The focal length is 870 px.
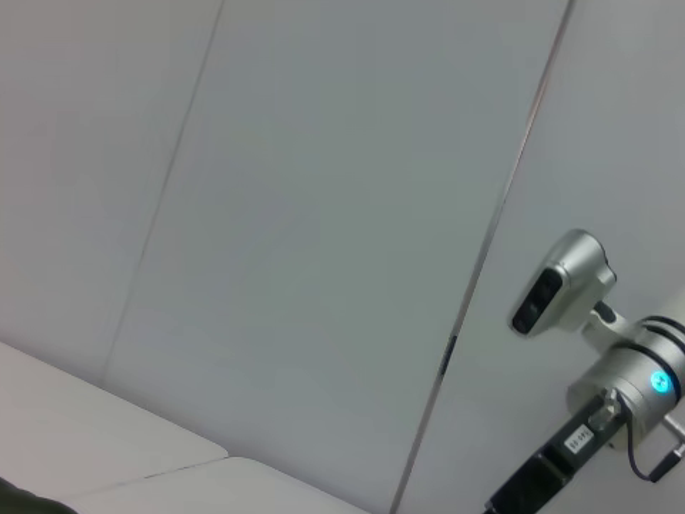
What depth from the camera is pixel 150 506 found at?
676 millimetres

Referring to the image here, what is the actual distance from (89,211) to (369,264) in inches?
13.28

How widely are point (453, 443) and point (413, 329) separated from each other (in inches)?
4.57

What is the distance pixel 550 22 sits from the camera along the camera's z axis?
2.746 ft

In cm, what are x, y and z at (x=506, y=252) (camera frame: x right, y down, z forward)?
(15.6, -0.4, 83.6)

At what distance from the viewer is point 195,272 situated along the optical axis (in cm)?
93.5

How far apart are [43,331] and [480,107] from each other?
549mm

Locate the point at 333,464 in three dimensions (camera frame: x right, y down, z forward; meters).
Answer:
(-0.009, 0.211, 0.875)

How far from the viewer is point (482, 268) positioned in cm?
84.2

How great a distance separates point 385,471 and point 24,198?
52.2cm

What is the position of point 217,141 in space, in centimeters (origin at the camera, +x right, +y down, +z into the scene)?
(-13.5, -12.5, 93.6)

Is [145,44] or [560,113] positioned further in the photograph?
[145,44]

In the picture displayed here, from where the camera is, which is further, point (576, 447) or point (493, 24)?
point (493, 24)

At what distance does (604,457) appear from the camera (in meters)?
0.797

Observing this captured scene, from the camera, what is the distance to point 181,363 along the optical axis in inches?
36.76

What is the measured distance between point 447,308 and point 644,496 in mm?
241

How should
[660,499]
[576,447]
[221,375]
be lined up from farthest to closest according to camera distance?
[221,375]
[660,499]
[576,447]

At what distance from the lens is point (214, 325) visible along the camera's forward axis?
0.924 meters

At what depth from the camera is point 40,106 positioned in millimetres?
1008

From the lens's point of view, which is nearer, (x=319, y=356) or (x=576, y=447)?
(x=576, y=447)

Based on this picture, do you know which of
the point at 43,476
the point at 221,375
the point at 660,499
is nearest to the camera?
the point at 43,476

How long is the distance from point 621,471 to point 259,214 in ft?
1.417

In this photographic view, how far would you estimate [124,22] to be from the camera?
38.57 inches
